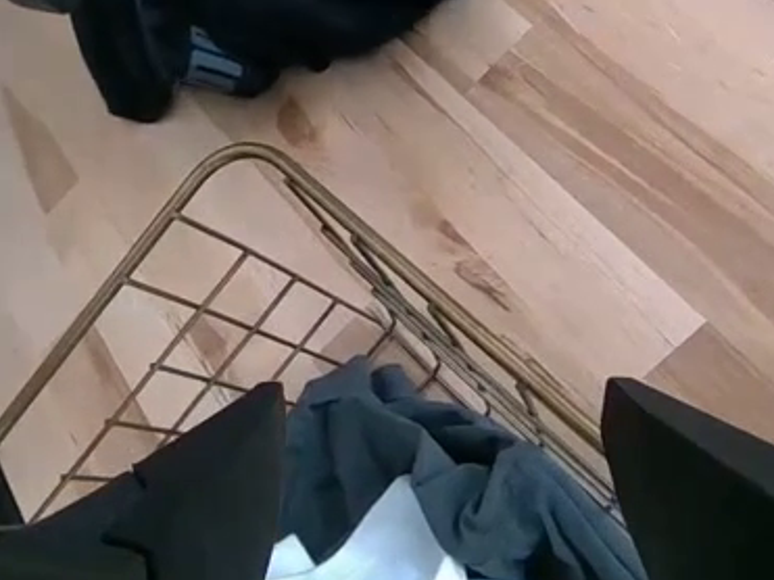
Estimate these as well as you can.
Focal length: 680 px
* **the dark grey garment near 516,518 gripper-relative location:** right: 0.03 metres; down: 0.09 metres; forward: 0.08 metres
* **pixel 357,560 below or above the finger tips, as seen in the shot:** below
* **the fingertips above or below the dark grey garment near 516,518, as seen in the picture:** above
